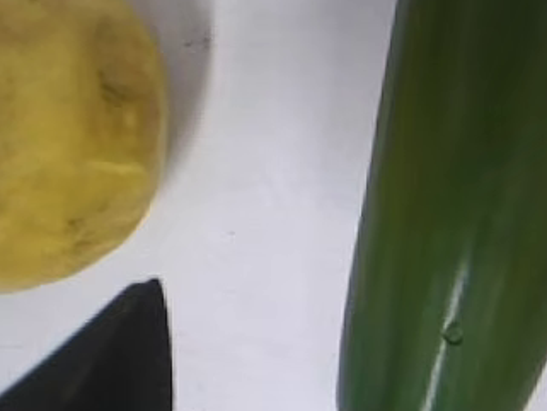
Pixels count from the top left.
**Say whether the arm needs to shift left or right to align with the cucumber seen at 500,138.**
right

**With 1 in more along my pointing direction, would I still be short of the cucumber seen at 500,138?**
yes

